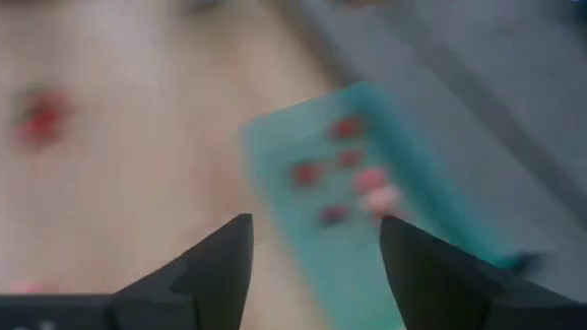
In the end effector's frame, what displacement reaches the teal tray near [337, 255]? Measure in centimeters. -> 4.8 cm to the right, 15.4 cm down and 22.4 cm forward.
